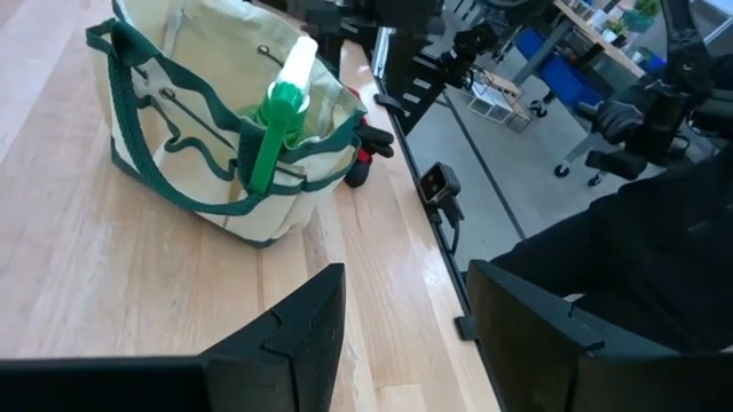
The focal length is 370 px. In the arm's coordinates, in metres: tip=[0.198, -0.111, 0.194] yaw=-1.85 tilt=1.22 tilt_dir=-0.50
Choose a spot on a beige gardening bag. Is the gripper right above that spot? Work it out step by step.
Beige gardening bag: pixel (189, 55)
Spot straight below the gripper: below the picture
Error right in the picture ~ -0.129 m
Error up in the picture ~ 0.267 m
Picture right, in the arm's axes = (cos(yaw), sin(yaw)) = (cos(-1.85), sin(-1.85)) = (-0.276, -0.961)
Picture up, in the arm's axes = (-sin(yaw), cos(yaw)) = (0.961, -0.276)
Move = error right * picture right + error up * picture up = -0.129 * (-0.276, -0.961) + 0.267 * (0.961, -0.276) = (0.292, 0.050) m
Target = tip + move = (0.198, -0.111) + (0.292, 0.050) = (0.490, -0.061) m
Length of the move = sqrt(0.292**2 + 0.050**2) = 0.296 m
Lined up (within 0.02 m)? 0.296 >= 0.02, so no
